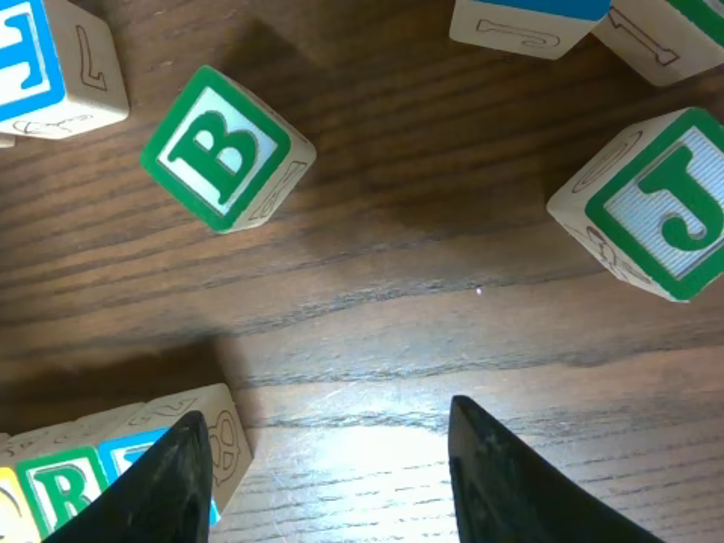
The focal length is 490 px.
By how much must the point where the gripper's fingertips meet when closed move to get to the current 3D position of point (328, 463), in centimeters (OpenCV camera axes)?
(-0.2, 2.8, 6.3)

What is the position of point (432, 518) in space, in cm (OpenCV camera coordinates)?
(2.2, 7.8, 15.7)

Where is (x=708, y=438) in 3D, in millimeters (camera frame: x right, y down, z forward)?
(95, 46, 145)

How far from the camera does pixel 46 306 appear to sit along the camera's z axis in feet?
0.52

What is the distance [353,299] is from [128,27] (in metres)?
0.11

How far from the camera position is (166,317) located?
0.511 ft

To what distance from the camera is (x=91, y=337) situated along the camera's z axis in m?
0.16

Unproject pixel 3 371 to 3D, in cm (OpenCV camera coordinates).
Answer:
(-13.1, 3.7, 16.6)

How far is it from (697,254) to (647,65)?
0.162 feet

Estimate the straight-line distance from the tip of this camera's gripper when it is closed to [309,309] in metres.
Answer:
0.06

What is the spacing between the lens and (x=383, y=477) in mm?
156

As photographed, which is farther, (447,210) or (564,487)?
(447,210)

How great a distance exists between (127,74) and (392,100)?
82mm

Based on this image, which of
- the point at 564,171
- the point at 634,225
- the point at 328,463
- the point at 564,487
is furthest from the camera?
the point at 328,463

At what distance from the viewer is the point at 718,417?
0.470 feet

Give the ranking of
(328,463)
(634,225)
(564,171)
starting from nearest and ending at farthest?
1. (634,225)
2. (564,171)
3. (328,463)

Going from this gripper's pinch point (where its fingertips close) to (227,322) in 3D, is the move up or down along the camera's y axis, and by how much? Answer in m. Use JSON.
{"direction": "up", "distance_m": 0.018}

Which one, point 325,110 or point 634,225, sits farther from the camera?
point 325,110

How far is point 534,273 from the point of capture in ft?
0.47

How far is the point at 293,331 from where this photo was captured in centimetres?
15.2

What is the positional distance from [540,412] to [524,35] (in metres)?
0.10

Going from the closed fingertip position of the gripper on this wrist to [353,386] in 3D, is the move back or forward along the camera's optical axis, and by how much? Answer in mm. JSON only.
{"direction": "forward", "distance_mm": 58}

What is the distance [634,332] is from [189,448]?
0.12 meters

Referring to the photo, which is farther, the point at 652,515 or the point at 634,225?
the point at 652,515

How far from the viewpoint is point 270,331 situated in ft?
0.50

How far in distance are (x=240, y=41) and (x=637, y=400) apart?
0.15 m

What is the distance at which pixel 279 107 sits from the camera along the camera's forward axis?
142 mm
